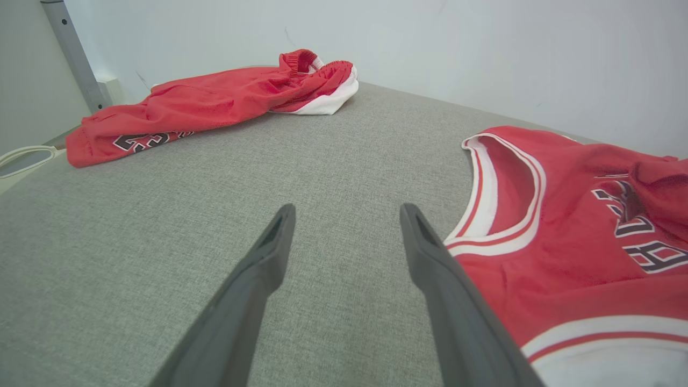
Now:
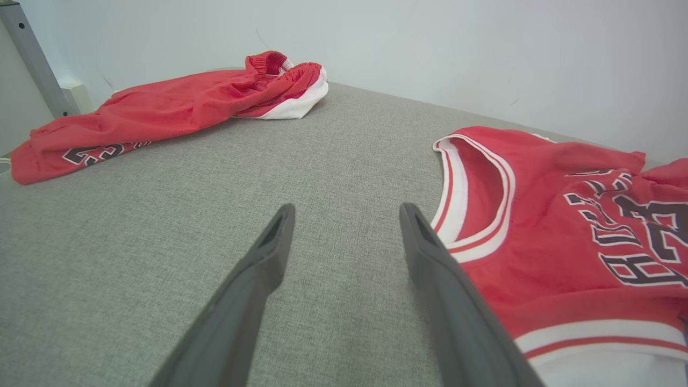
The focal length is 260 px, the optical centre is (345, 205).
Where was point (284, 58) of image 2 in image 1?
[314, 56]
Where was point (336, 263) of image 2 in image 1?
[371, 251]
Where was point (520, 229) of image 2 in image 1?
[549, 226]
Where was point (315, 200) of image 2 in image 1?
[350, 191]
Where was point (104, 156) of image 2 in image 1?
[151, 143]
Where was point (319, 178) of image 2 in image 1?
[352, 171]
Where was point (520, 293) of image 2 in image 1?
[551, 286]
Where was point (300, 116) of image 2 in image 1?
[331, 112]
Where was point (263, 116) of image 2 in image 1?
[297, 111]
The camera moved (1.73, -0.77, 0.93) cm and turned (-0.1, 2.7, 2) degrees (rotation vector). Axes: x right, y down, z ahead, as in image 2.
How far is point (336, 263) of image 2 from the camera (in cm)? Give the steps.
Match in image 1: (371, 251)
Lens distortion: small
With the camera's turn undone = (371, 251) rotated by (0.1, -2.7, -2) degrees = (360, 250)
Parallax in x = 360 − 336 = 24 px
Pixels from centre = 360 − 345 = 15 px
Depth = (focal length × move right − pixels from centre × move ahead) ÷ parallax = (260 × 1.73 − 15 × 0.93) ÷ 24 = (449.8 − 13.95) ÷ 24 = 435.85 ÷ 24 = 18.2 cm
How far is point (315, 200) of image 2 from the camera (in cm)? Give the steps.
Match in image 1: (350, 191)
Lens distortion: small
With the camera's turn undone = (350, 191) rotated by (0.1, -2.7, -2) degrees = (337, 191)
Parallax in x = 337 − 315 = 22 px
Pixels from centre = 337 − 345 = -8 px
Depth = (focal length × move right − pixels from centre × move ahead) ÷ parallax = (260 × 1.73 − (-8) × 0.93) ÷ 22 = (449.8 − (-7.44)) ÷ 22 = 457.24 ÷ 22 = 20.8 cm
